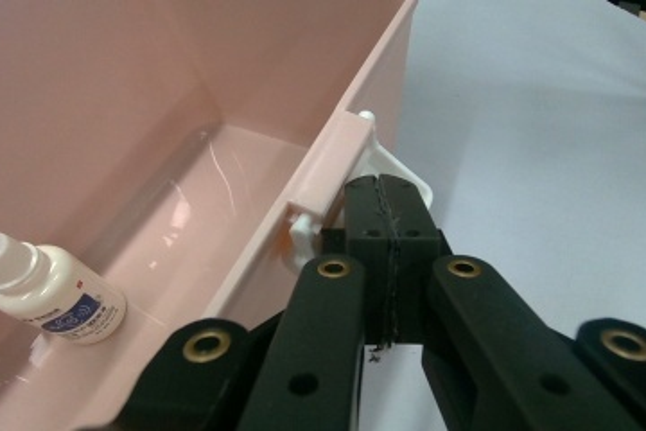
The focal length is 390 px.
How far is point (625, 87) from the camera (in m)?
0.302
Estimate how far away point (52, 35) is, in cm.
17.7
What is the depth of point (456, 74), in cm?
31.1
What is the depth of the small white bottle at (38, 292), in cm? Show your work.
Physical size ≈ 3.1 cm
Edges: (26, 322), (58, 248)
Size in pixels = sqrt((58 - 26)^2 + (322 - 248)^2) = 81 px
Distance from the camera = focal length * physical size / size in pixels = 390 * 3.1 / 81 = 14.9 cm
